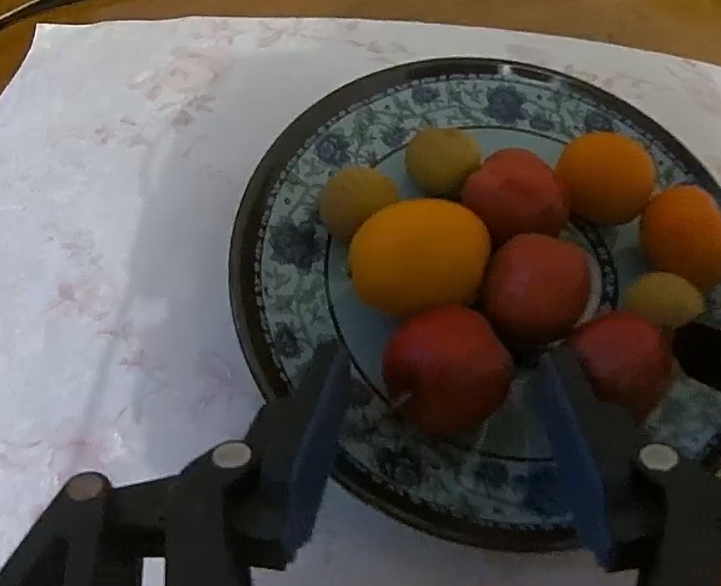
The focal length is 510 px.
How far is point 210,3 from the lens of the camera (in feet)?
0.84

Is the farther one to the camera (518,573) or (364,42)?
(364,42)

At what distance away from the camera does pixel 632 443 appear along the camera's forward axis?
0.08 meters

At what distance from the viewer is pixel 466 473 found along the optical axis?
0.12 metres

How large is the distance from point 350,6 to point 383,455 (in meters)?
0.24

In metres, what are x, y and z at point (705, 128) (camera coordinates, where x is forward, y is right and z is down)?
(0.202, 0.169, -0.078)

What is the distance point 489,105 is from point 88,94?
185 mm

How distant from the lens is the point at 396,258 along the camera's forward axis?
12.8 cm

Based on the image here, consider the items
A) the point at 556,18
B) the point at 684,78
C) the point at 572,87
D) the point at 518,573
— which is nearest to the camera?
the point at 518,573

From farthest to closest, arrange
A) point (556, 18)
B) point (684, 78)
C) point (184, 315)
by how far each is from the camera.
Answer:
point (556, 18), point (684, 78), point (184, 315)

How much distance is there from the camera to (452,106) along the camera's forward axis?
0.19 m

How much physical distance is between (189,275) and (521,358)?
105mm

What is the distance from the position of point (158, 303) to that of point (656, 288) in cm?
15.1

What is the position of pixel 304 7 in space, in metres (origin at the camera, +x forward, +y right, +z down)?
(0.254, -0.036, -0.156)

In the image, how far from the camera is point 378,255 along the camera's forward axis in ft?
0.42

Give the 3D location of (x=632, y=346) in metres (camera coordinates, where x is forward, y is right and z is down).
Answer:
(0.114, 0.067, 0.015)

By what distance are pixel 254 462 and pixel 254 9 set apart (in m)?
0.26

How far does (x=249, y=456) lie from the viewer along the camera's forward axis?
0.08 meters

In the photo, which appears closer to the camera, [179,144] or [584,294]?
[584,294]

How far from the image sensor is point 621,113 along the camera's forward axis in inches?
6.99

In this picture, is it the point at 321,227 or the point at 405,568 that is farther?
the point at 321,227

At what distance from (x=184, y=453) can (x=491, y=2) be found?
279 millimetres

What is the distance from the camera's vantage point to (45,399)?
0.454 feet
